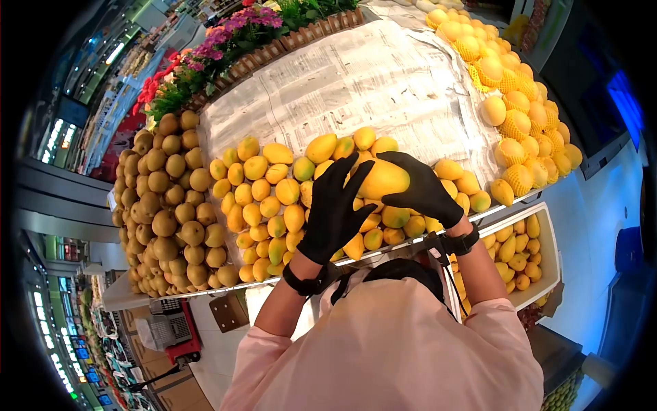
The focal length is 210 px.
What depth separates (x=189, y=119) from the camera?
60.2cm

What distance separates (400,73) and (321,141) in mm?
346

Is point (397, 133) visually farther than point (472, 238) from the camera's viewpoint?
Yes

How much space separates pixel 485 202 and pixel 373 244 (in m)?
0.343

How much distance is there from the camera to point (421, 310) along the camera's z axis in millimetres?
317

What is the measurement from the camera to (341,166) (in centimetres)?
33.1

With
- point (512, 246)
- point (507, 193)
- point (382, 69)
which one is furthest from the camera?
point (512, 246)

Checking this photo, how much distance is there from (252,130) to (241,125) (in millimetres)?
48

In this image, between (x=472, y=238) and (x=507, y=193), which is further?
(x=507, y=193)

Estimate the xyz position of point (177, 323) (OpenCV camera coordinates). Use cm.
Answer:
(-204.3, 138.4, 185.7)

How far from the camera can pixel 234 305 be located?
5.866 ft

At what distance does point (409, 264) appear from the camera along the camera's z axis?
0.535 meters

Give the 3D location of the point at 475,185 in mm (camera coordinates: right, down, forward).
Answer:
(404, -86, 519)

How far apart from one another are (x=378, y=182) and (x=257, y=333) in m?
0.350

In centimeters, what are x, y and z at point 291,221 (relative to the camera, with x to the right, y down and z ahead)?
(-13.5, 1.8, 61.0)

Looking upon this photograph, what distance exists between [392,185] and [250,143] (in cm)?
45.2

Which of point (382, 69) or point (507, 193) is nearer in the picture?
point (507, 193)

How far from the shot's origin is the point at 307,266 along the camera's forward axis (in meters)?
0.339

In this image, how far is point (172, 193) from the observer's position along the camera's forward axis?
58.6cm

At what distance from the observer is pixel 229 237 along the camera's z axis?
27.82 inches

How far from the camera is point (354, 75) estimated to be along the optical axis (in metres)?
0.554

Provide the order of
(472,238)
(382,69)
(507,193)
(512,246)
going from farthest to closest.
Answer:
(512,246) > (382,69) > (507,193) > (472,238)

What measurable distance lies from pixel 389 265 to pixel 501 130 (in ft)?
1.942
